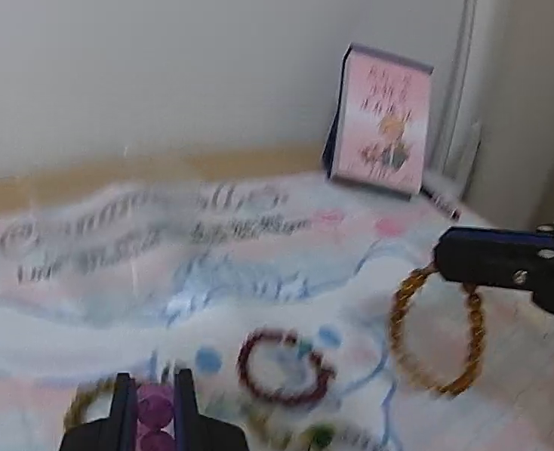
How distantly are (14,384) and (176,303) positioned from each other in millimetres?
118

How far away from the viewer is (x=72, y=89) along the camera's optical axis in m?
0.423

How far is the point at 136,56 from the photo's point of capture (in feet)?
1.478

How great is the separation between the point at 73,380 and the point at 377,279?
0.830 ft

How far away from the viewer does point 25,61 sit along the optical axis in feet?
1.247

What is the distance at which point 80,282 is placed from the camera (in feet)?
0.964

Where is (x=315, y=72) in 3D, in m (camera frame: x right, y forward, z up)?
(0.060, 0.607, 0.205)

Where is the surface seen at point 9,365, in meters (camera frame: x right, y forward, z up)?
(-0.145, 0.217, -0.076)

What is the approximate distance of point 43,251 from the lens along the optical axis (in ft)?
1.031

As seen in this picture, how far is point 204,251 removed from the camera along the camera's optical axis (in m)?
0.351

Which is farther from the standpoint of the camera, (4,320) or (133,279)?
(133,279)

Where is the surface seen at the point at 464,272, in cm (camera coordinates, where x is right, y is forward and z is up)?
(7.6, 17.6, -1.6)

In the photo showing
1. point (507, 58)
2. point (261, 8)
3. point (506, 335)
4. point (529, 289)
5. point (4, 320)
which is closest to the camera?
point (529, 289)

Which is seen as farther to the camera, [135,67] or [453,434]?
[135,67]

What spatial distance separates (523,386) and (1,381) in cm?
35.2

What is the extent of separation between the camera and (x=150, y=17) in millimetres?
441

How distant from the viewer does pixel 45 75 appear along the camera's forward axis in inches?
15.73

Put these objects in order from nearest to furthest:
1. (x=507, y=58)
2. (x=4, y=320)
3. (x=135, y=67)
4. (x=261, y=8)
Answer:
(x=4, y=320) < (x=135, y=67) < (x=261, y=8) < (x=507, y=58)

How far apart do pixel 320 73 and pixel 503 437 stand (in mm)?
497

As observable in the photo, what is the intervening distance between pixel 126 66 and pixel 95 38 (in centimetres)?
4.6

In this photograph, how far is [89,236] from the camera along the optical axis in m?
0.342

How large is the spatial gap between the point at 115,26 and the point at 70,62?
5.9 centimetres
